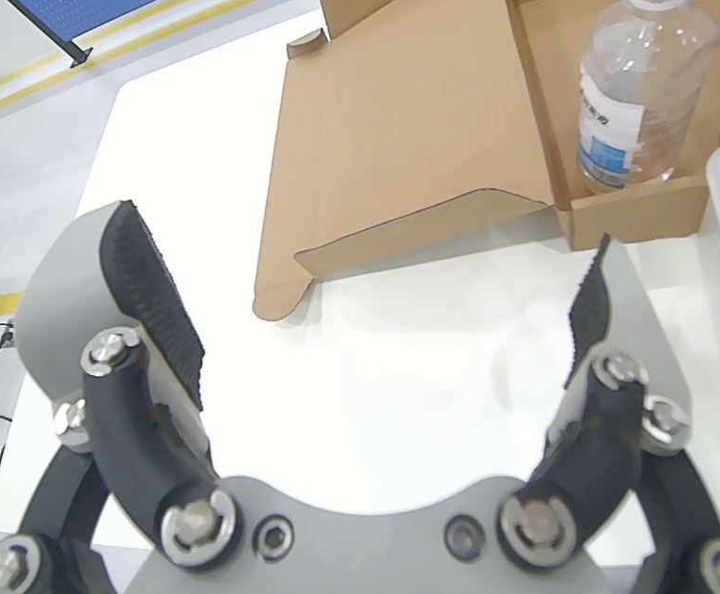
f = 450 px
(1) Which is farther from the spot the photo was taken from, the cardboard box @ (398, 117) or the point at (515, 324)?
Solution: the cardboard box @ (398, 117)
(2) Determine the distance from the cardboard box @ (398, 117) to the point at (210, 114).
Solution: 0.292m
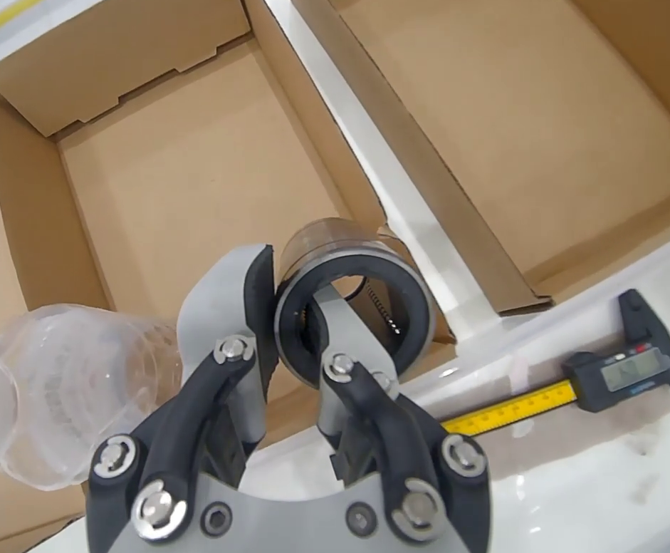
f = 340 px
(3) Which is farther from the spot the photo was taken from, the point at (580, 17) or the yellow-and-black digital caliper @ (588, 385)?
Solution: the point at (580, 17)
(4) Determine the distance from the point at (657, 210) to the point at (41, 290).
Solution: 0.432m
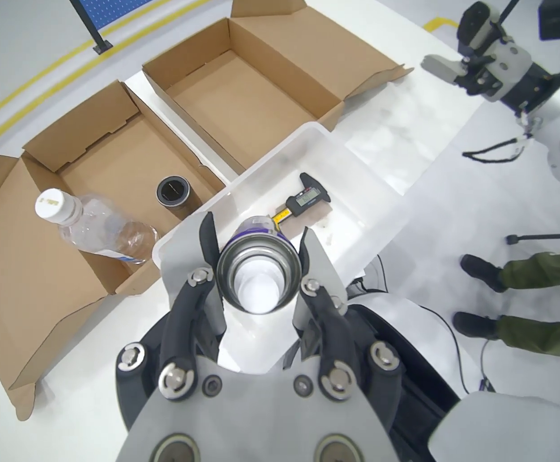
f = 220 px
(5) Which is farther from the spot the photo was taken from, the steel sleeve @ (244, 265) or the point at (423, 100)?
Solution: the point at (423, 100)
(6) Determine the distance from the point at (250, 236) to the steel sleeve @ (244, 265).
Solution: 0.015m
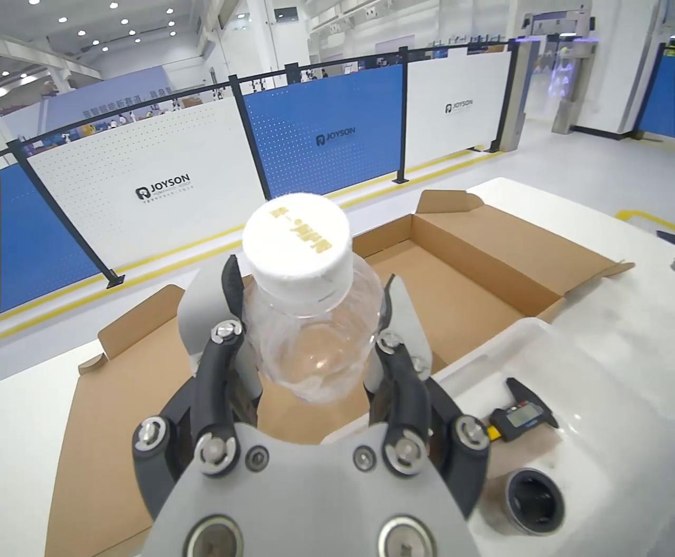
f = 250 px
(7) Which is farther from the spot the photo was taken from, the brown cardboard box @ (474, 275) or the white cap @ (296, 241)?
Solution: the brown cardboard box
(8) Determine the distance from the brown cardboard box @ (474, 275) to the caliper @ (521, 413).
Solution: 0.251m
